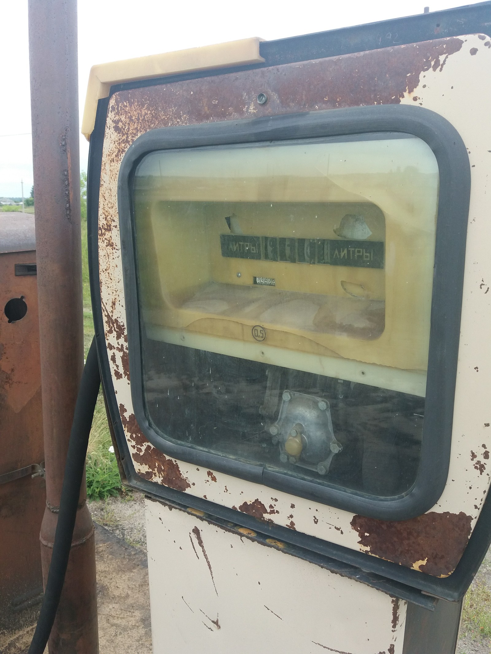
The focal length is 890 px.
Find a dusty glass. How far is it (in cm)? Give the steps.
Location: (289, 304)
Opposite edges: (260, 144), (326, 482)
Size in the image = √((326 - 260)² + (482 - 144)²) = 344 px
Real size ≈ 51.2 cm
Distance = focal length × real size / size in the image = 890 × 51.2 / 344 = 132.5 cm
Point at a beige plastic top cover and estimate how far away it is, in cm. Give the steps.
Location: (164, 68)
Opposite edges: (87, 93), (262, 39)
Size in the image = √((262 - 87)² + (93 - 39)²) = 183 px
Real size ≈ 27.3 cm
Distance = focal length × real size / size in the image = 890 × 27.3 / 183 = 132.8 cm
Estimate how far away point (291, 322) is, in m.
1.338
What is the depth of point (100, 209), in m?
1.465
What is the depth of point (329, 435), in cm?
132.7
